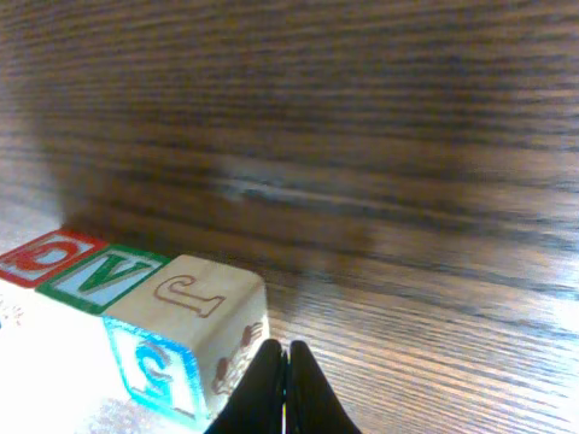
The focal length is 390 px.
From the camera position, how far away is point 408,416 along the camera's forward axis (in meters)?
0.104

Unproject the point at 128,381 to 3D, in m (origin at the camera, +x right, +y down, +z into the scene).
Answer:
(-0.043, 0.044, 0.103)

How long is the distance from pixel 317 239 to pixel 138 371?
0.057 m

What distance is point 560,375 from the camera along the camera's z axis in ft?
0.263

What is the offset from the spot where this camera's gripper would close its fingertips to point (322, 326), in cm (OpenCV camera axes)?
(1.1, -0.5, 1.0)

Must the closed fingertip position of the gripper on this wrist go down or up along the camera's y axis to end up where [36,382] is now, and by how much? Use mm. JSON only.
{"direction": "down", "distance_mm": 66}

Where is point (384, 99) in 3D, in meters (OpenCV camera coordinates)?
(0.018, -0.022, 0.073)

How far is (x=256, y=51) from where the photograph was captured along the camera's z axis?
0.081 m

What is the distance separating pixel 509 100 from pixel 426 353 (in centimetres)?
5.9

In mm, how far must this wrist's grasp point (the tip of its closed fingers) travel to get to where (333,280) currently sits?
23

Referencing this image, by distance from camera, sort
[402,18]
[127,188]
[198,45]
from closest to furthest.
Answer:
1. [402,18]
2. [198,45]
3. [127,188]

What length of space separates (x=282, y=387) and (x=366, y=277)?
1.21 inches

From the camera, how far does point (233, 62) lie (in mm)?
84

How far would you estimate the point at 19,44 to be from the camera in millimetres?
113

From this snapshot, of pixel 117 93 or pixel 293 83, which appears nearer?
pixel 293 83

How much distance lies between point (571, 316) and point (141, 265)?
10.7 cm

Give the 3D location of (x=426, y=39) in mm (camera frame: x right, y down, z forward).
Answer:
(23, -30, 66)

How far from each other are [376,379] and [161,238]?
0.244ft

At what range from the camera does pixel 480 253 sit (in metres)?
0.077

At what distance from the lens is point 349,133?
7.9 centimetres

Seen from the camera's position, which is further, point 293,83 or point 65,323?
point 65,323

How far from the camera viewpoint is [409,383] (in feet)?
0.325

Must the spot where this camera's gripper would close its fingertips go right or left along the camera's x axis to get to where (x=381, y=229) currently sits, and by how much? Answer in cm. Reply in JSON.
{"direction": "right", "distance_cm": 2.2}

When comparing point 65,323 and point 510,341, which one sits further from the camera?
point 65,323

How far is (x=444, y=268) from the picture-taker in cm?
8.2

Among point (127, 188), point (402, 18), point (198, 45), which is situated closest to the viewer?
point (402, 18)

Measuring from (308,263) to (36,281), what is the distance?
0.080 meters
